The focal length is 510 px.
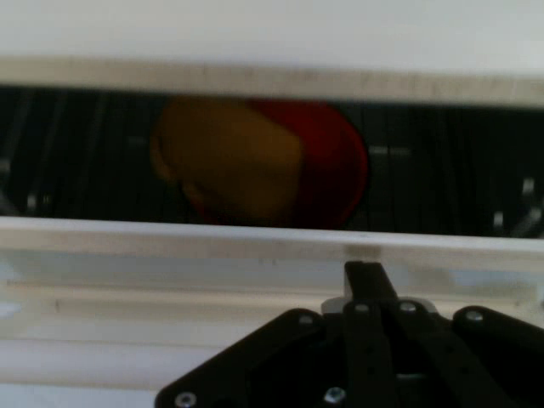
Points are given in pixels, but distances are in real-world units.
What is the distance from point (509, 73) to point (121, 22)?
151 mm

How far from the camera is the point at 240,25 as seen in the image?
0.672 feet

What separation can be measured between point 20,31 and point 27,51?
10 millimetres

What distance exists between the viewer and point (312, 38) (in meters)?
0.202

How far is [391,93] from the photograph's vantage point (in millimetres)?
206

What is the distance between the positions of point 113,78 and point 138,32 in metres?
0.020

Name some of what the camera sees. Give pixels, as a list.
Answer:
- bread [229, 153]

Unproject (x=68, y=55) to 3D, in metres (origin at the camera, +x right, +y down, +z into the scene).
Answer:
(-0.077, -0.056, 0.196)

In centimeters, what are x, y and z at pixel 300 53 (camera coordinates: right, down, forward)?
(1.1, -5.8, 19.8)

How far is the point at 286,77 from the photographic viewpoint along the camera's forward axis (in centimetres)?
20.1

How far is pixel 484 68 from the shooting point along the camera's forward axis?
0.647 feet

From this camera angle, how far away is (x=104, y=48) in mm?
196

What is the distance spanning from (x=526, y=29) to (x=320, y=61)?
0.285 ft

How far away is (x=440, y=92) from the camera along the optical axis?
205mm

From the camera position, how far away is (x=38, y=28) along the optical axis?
200 millimetres
